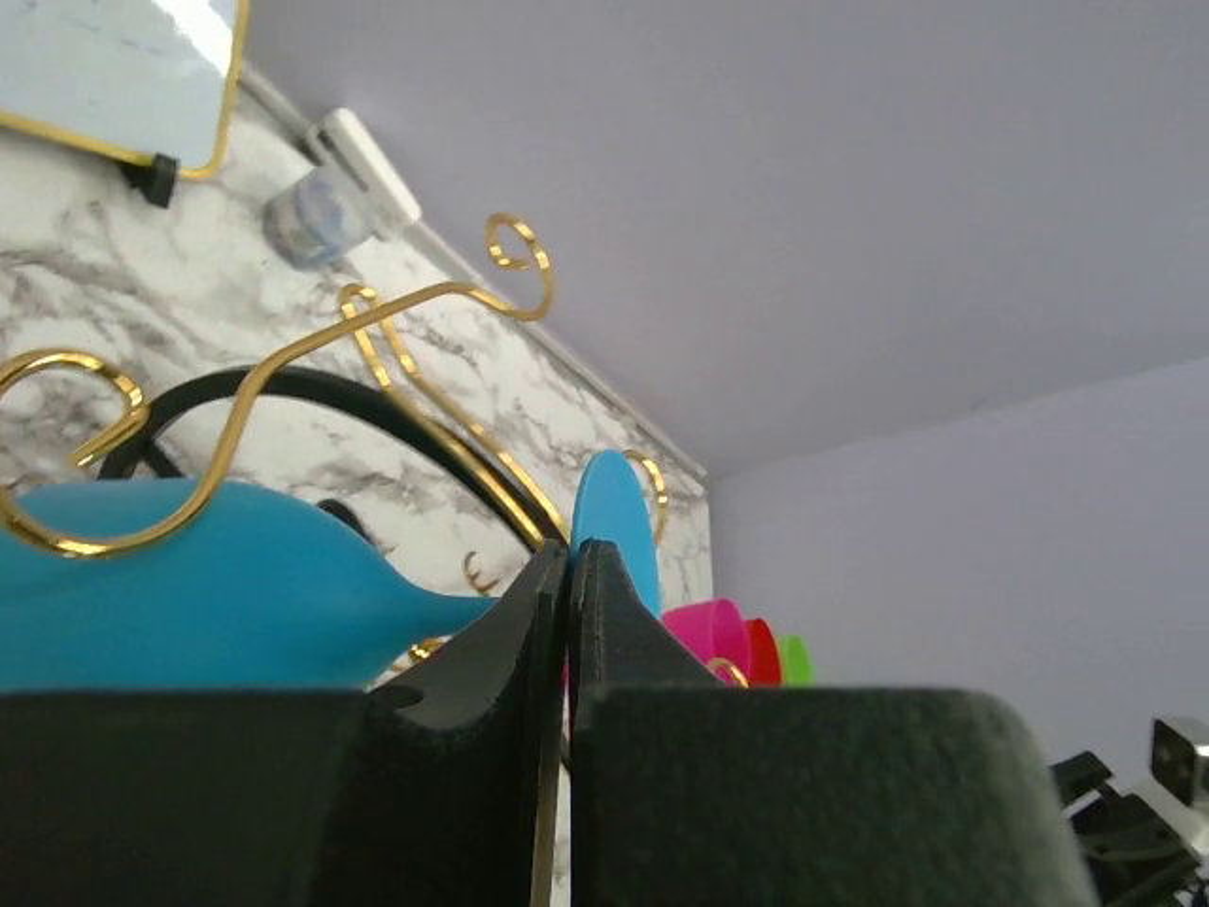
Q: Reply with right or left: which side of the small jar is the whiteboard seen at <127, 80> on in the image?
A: left
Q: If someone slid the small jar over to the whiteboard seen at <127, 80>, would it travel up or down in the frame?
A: up
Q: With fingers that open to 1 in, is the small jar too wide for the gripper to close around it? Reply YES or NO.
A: YES
